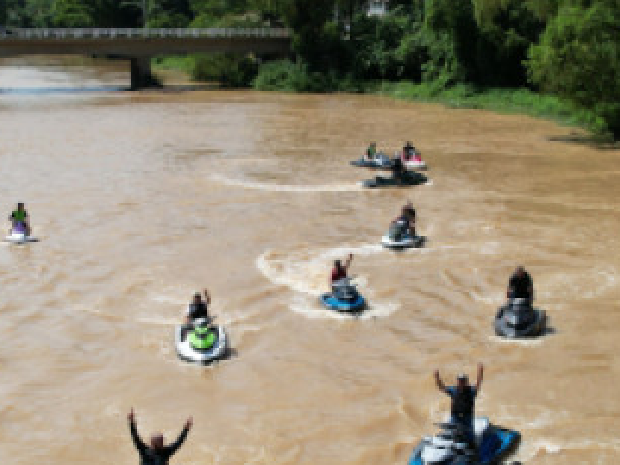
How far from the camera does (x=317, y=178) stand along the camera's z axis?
3824 centimetres

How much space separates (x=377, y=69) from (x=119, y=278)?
185ft

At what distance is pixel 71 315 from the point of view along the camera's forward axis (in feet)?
68.9

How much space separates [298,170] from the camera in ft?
132

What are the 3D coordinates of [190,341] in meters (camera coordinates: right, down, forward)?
(-2.19, 1.99, 18.35)

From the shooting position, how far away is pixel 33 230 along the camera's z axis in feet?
93.3

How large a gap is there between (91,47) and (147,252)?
2149 inches

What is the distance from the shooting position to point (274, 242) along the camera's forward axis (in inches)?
1083

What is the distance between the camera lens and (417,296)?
73.9 ft

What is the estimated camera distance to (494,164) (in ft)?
137

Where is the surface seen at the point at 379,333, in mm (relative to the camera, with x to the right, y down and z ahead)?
(1360, 1998, 20006)

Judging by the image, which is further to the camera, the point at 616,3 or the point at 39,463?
the point at 616,3

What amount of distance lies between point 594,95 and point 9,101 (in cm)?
4201

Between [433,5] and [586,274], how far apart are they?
47608mm

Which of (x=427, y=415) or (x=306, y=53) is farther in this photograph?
(x=306, y=53)

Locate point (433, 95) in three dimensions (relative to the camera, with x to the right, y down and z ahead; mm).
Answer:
(8217, -9041, 69348)

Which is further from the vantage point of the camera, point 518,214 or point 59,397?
point 518,214

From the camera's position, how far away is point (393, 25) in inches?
3084

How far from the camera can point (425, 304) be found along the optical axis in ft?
72.1

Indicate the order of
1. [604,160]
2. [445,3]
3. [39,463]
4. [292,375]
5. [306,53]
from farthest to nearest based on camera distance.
[306,53] > [445,3] > [604,160] > [292,375] > [39,463]

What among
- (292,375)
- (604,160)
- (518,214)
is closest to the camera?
(292,375)

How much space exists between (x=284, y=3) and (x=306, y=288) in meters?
59.0

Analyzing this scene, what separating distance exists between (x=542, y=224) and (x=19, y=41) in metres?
54.7
